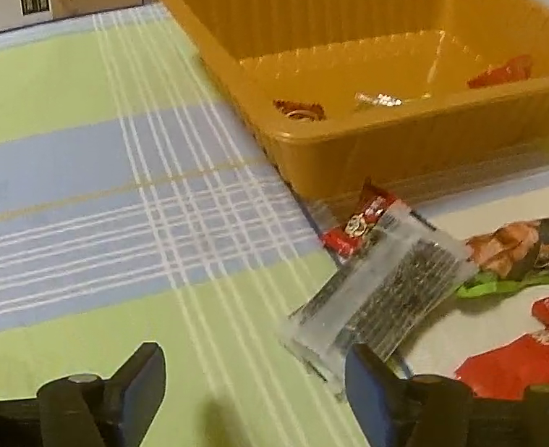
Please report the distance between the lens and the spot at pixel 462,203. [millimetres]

approximately 285 millimetres

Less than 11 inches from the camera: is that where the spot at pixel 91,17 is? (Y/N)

N

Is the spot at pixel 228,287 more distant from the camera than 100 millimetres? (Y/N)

Y

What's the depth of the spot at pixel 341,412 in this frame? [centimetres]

approximately 19.9 centimetres

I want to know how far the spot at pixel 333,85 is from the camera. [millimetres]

approximately 369 millimetres

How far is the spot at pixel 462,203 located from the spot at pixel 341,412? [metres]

approximately 0.143 metres

